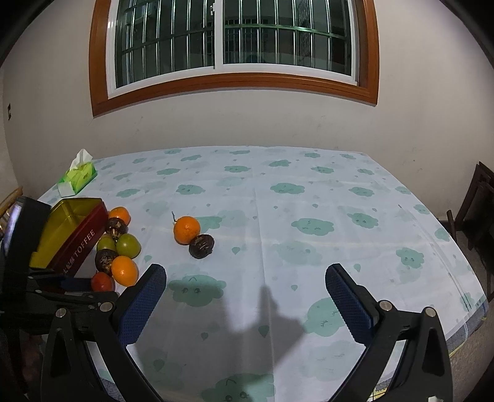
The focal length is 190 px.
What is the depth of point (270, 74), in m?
0.66
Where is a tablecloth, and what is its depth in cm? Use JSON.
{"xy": [308, 223], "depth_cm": 30.0}
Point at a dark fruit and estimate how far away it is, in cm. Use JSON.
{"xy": [201, 246], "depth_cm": 23.2}
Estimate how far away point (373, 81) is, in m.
0.59
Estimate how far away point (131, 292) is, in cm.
7.2
